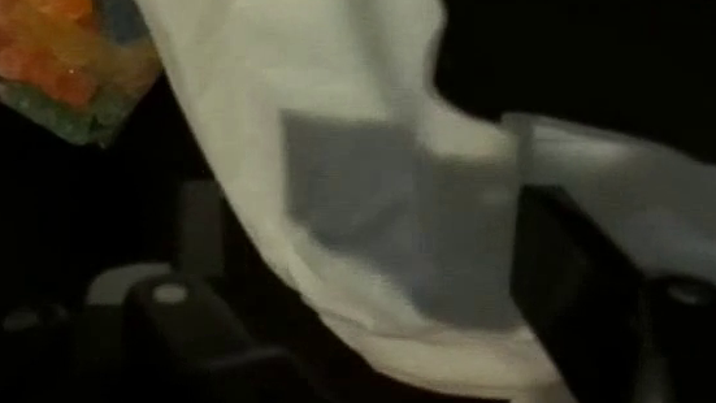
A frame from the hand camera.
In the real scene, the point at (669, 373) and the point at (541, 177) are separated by 75 mm, point to point.
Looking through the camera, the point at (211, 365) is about 101 mm away.
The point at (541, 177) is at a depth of 178 mm.
